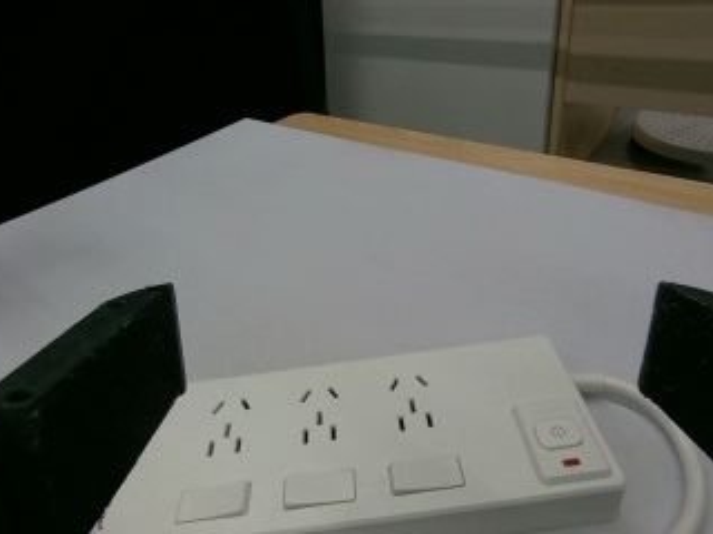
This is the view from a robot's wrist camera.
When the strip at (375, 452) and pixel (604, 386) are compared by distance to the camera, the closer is the strip at (375, 452).
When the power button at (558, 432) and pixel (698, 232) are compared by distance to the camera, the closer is the power button at (558, 432).
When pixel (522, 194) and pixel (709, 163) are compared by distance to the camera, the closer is pixel (522, 194).
